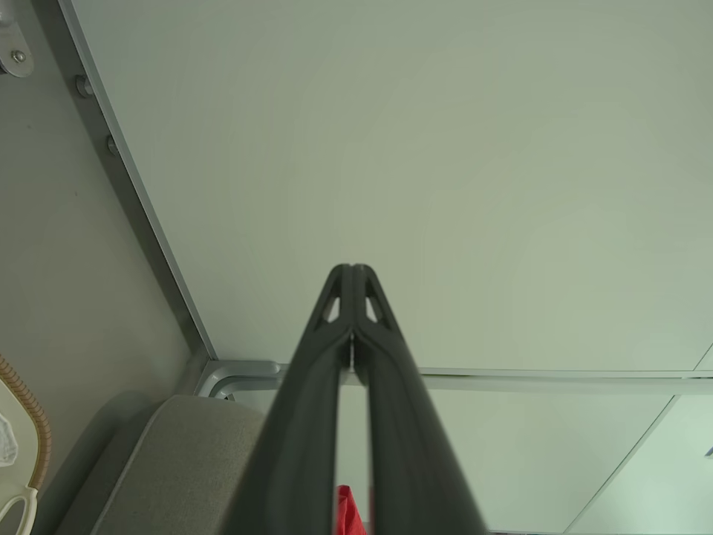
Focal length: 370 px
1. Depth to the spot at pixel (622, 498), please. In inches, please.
roughly 44 in
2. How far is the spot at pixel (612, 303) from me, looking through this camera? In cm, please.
roughly 69 cm
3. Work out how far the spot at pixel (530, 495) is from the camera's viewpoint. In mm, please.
roughly 1154 mm
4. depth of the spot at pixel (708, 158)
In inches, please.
roughly 20 in
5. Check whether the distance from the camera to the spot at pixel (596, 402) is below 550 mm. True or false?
false
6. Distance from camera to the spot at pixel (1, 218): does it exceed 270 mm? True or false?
true
